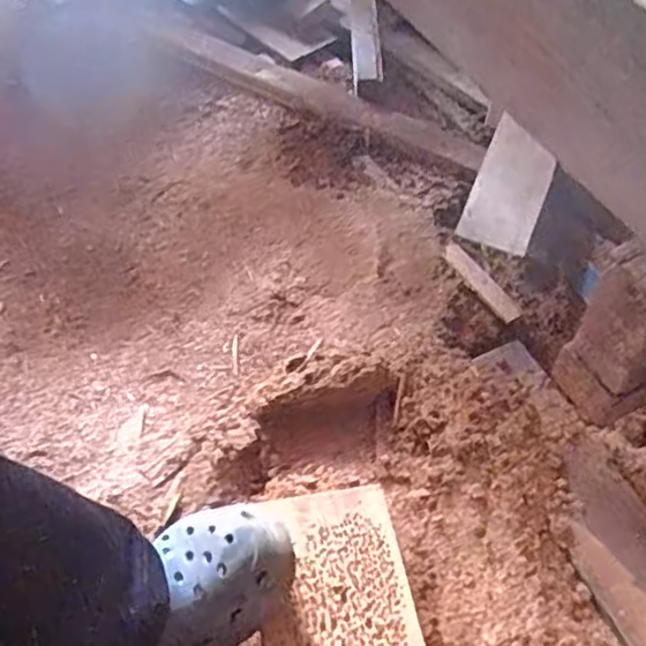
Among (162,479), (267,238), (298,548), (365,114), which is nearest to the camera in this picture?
(298,548)

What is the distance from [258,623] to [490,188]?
52.2 centimetres

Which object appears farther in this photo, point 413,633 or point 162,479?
point 162,479

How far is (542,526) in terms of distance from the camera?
0.63 metres

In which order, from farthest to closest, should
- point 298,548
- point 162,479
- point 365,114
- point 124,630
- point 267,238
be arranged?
1. point 365,114
2. point 267,238
3. point 162,479
4. point 298,548
5. point 124,630

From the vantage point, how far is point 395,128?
0.98 m

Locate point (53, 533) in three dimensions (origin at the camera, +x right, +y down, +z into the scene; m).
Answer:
(-0.177, 0.138, 0.483)

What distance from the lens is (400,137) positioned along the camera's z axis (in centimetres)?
96.6

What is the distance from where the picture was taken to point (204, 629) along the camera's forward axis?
539mm

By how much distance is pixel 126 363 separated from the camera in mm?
789

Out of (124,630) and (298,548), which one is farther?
(298,548)

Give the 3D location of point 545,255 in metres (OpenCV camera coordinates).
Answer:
(0.261, -0.079, 0.856)

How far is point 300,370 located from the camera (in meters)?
0.75

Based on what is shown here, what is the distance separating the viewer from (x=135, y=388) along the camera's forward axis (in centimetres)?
76.7

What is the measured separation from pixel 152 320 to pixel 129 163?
0.931 ft

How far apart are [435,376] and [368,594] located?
0.22 m

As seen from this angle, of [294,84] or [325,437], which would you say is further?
[294,84]

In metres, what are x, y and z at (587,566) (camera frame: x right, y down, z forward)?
(0.225, 0.208, 0.622)

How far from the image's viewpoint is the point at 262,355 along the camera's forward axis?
78.8 centimetres

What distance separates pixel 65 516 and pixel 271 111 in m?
0.69

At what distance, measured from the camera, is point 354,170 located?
0.94m

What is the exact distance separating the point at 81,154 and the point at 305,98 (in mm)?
321

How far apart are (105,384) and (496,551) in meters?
0.43
